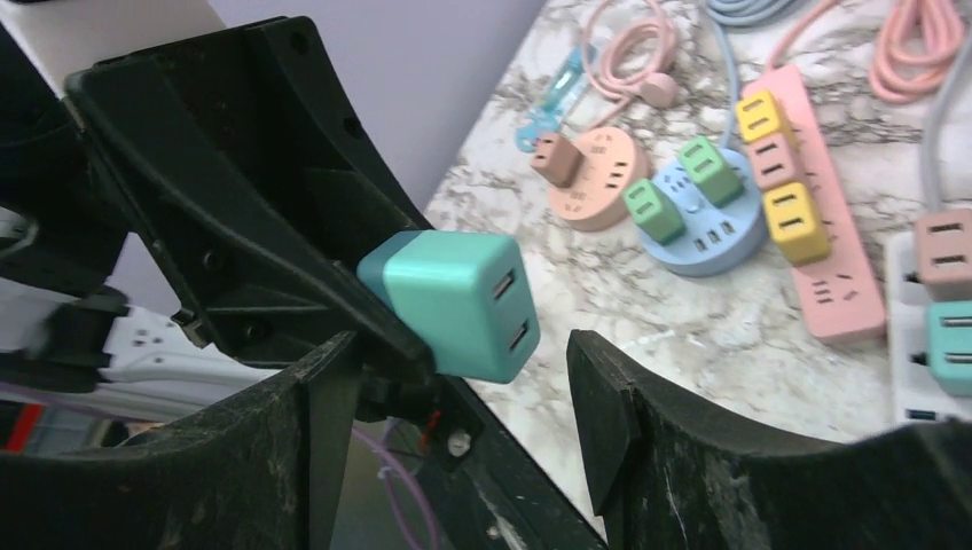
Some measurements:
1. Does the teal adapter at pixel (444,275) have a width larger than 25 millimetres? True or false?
true
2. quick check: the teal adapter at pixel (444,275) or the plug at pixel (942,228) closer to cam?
the teal adapter
